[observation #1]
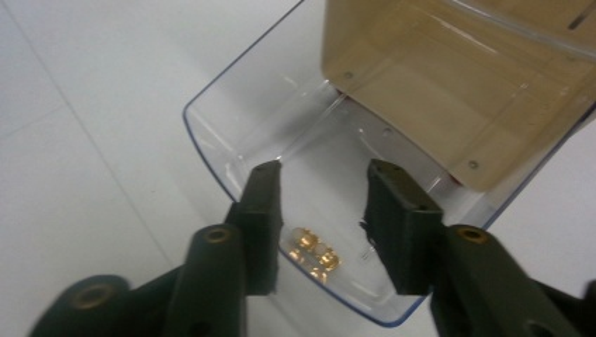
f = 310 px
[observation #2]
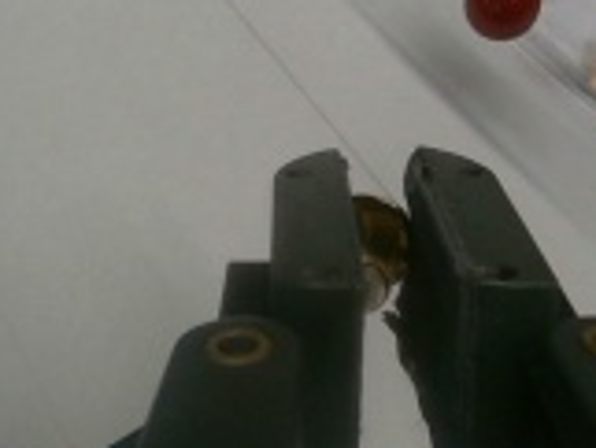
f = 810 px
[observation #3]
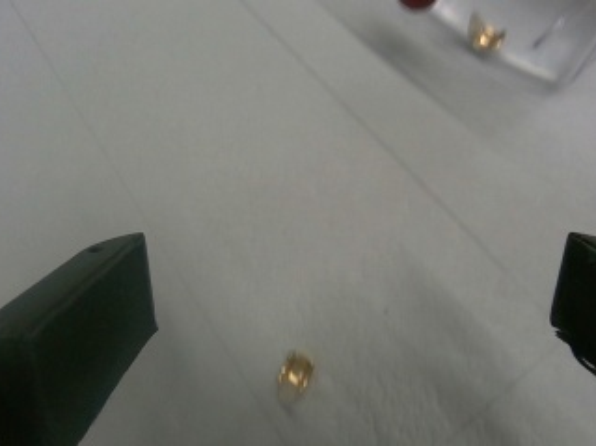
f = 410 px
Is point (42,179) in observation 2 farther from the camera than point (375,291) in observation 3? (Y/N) Y
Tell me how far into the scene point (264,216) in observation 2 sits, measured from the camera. 0.195 meters
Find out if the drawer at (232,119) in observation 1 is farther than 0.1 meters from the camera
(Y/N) Y
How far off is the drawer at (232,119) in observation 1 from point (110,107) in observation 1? 0.092 meters
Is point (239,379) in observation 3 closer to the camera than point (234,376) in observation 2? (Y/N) N
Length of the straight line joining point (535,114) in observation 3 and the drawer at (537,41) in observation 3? 0.037 meters
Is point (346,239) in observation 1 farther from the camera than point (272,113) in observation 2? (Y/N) N
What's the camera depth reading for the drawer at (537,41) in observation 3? 0.167 meters
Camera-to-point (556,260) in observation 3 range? 0.136 meters
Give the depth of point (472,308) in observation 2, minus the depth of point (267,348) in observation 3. -0.060 meters
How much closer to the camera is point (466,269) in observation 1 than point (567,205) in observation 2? 0.134 meters
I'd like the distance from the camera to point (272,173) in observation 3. 0.160 meters
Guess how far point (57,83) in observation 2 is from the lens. 0.214 meters
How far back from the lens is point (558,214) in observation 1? 0.174 meters
